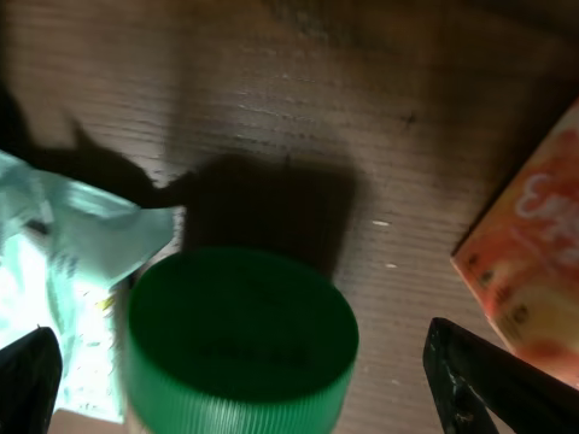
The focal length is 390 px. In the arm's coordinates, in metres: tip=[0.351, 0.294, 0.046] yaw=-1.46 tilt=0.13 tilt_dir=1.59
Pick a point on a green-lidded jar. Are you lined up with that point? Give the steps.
Green-lidded jar: at (241, 341)
Spot straight below the gripper: (233, 358)
Gap right in the image ≈ 0.001 m
Gap up in the image ≈ 0.001 m
Image right, in the arm's axes = (cos(yaw), sin(yaw)) = (cos(-1.46), sin(-1.46)) = (0.111, -0.994)
Image up, in the arm's axes = (-sin(yaw), cos(yaw)) = (0.994, 0.111)
Move = gap right * image right + gap up * image up = 0.001 * (0.111, -0.994) + 0.001 * (0.994, 0.111) = (0.001, -0.001) m
Target = tip + move = (0.351, 0.294) + (0.001, -0.001) = (0.352, 0.293) m
Distance to move = sqrt(0.001^2 + (-0.001)^2) = 0.001 m
Lined up (within 0.02 m)? 0.001 < 0.02, so yes
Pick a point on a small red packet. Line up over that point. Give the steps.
Small red packet: at (539, 254)
Spot straight below the gripper: (233, 358)
Gap right in the image ≈ 0.075 m
Gap up in the image ≈ 0.021 m
Image right, in the arm's axes = (cos(yaw), sin(yaw)) = (cos(-1.46), sin(-1.46)) = (0.111, -0.994)
Image up, in the arm's axes = (-sin(yaw), cos(yaw)) = (0.994, 0.111)
Move = gap right * image right + gap up * image up = 0.075 * (0.111, -0.994) + 0.021 * (0.994, 0.111) = (0.029, -0.072) m
Target = tip + move = (0.351, 0.294) + (0.029, -0.072) = (0.380, 0.222) m
Distance to move = sqrt(0.029^2 + (-0.072)^2) = 0.078 m
Lined up before moving (within 0.02 m)? 0.078 >= 0.02, so no
